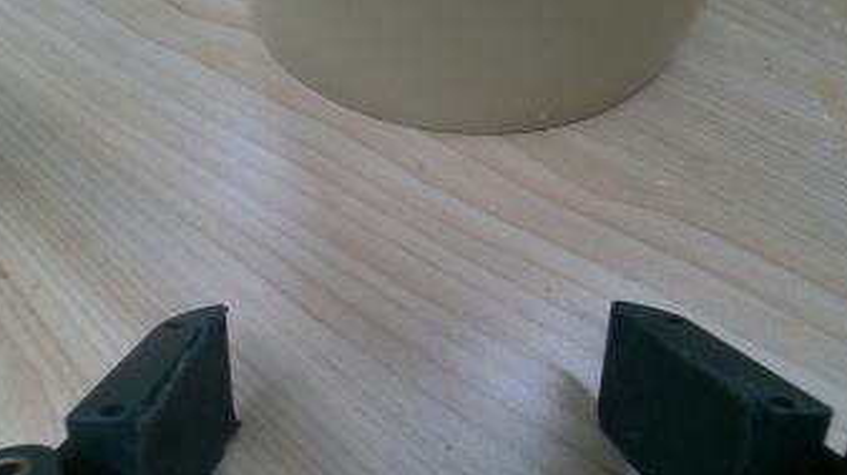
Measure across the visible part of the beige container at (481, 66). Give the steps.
Real span: about 10.4 cm
Opposite edges: (282, 65), (664, 65)
Span in the image = 664 - 282 = 382 px
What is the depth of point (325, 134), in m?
0.142
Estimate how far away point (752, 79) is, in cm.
15.3
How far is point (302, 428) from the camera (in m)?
0.104
